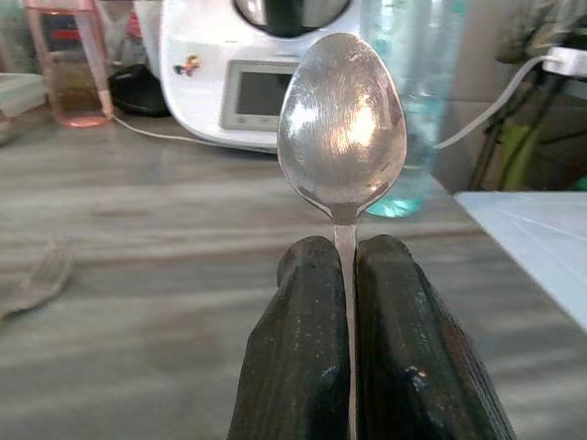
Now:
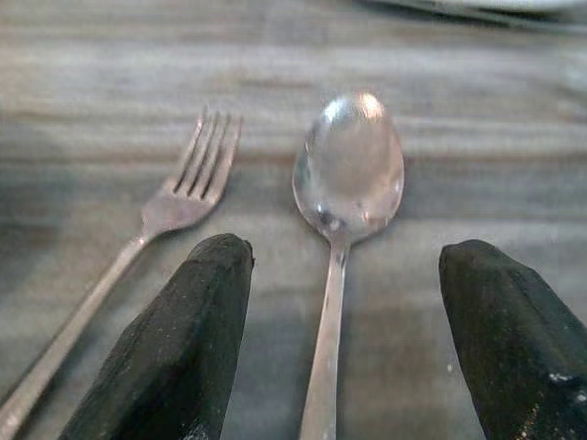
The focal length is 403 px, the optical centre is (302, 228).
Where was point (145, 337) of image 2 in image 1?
on the gripper
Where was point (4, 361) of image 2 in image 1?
out of view
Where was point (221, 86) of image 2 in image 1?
[78, 218]
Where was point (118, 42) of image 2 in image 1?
[7, 190]
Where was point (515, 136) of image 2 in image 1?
[272, 236]
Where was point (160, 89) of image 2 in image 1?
[29, 223]
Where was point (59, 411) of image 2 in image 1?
out of view
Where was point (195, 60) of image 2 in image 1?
[65, 200]
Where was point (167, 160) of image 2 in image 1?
[19, 271]
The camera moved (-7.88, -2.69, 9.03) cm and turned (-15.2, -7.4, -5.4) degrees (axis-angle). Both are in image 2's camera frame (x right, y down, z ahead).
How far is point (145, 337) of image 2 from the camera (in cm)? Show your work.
Match in image 1: it moves with the camera, so can't triangulate
Estimated depth ≈ 6.4 cm
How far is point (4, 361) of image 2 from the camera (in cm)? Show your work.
Match in image 1: out of view, so can't triangulate
Estimated depth ≈ 9.8 cm
